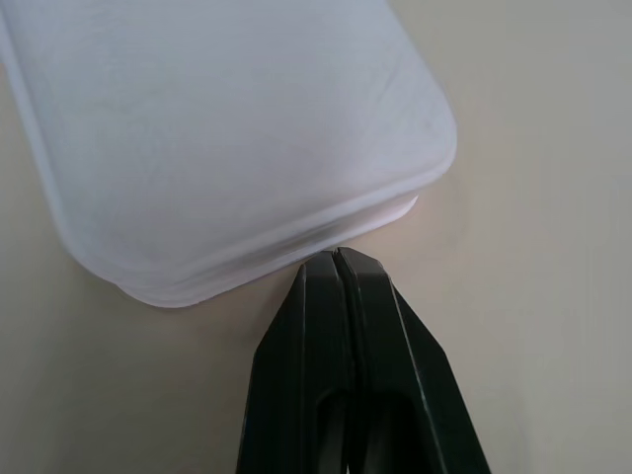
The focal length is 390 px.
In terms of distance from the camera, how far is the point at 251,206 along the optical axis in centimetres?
8.1

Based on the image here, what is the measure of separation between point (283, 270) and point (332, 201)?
0.021 metres

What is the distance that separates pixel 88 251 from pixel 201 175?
0.087 feet

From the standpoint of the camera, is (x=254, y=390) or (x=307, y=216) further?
(x=307, y=216)

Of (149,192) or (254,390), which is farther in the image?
(149,192)

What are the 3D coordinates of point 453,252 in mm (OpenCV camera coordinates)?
(39, 4, 107)

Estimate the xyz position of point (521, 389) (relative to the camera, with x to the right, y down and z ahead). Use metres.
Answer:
(0.053, 0.039, 0.097)

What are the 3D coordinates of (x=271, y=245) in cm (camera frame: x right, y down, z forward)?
(-0.8, 0.2, 8.2)

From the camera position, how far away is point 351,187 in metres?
0.086

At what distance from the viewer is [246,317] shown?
94 mm

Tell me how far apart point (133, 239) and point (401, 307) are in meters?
0.052

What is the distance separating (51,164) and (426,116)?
3.34 inches

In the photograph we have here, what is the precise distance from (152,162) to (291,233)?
33 millimetres

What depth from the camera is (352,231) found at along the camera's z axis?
3.73 inches

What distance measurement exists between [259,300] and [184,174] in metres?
0.034

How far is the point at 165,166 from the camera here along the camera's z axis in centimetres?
8.1

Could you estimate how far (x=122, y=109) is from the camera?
0.275ft

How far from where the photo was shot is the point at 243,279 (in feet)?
0.300

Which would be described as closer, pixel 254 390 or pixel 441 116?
pixel 254 390

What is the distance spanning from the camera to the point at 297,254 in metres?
0.090

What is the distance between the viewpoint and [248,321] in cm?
9.4
